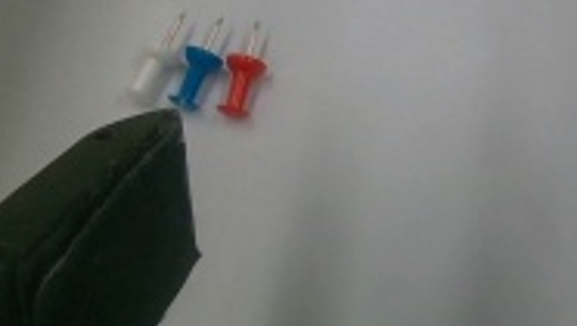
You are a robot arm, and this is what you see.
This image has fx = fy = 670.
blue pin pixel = (196, 72)
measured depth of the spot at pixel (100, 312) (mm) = 75
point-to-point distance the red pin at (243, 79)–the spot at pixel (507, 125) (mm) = 60
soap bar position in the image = no soap bar in view
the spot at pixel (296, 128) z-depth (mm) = 150
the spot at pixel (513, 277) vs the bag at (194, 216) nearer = can't see any bag
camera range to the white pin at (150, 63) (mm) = 156
